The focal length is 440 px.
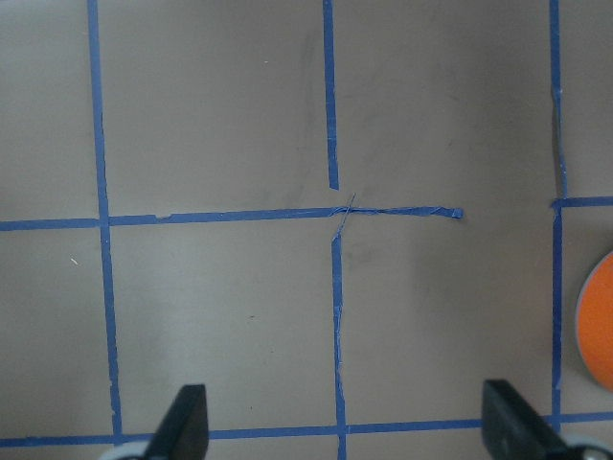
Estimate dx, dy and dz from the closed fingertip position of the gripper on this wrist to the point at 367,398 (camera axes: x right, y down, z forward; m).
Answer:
(0.050, 0.129, 0.329)

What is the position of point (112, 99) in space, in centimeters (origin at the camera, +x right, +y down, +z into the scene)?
(-20.9, -13.4, 46.3)

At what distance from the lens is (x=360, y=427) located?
0.491 metres

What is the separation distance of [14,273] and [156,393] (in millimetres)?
200

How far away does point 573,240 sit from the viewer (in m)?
0.480

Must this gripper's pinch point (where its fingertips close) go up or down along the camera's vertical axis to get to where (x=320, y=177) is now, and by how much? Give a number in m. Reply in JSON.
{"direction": "up", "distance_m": 0.113}

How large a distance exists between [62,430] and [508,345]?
0.501 m

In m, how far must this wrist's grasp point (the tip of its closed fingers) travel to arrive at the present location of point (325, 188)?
0.330

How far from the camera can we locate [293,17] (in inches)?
18.13

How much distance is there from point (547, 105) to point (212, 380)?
46.8 centimetres

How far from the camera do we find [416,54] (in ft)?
1.526

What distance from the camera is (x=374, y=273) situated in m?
0.480

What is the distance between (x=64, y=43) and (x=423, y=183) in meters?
0.404

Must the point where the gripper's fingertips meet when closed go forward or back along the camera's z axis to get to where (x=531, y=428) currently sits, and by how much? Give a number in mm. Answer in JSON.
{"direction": "back", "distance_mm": 46}

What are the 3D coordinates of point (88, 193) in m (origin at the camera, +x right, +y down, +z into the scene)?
(-0.237, -0.036, 0.470)

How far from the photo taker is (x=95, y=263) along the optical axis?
47.5 cm

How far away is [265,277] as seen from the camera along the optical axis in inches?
18.84

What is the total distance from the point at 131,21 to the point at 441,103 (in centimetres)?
33.4

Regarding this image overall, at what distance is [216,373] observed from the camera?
0.485 metres

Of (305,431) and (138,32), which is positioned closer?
(138,32)

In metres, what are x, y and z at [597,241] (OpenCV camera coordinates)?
(0.310, 0.015, 0.480)

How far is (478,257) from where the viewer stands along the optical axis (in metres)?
0.480

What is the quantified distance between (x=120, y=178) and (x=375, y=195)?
0.894ft
